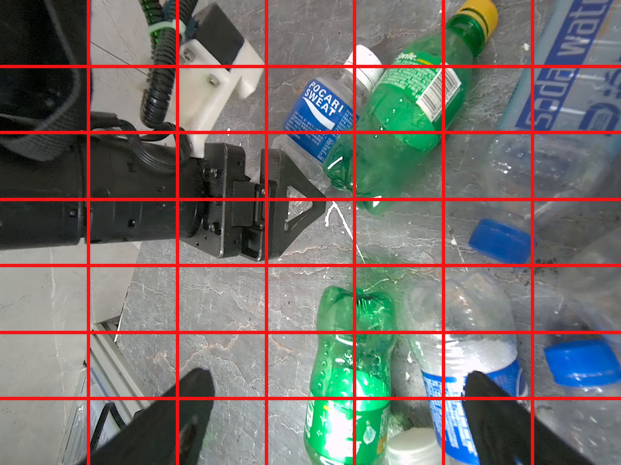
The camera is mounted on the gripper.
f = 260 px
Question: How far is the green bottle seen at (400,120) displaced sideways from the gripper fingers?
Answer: right 0.044 m

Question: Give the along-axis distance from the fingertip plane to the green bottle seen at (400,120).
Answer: 0.121 m

